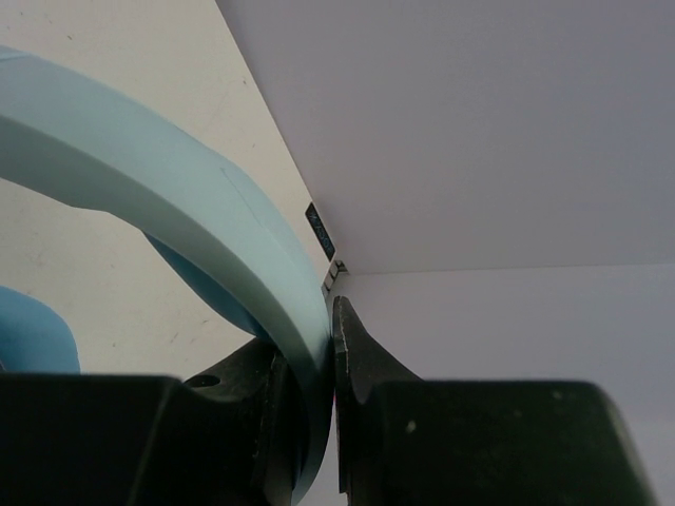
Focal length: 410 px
> Tell me the distance from the camera to point [112, 280]. (Unit: centimetres)
36.1 centimeters.
> Estimate the camera's range to point [313, 118]. (Unit: centimetres)
58.1 centimeters.
> Does point [573, 53] lie beyond 20 centimeters of the camera?
Yes.
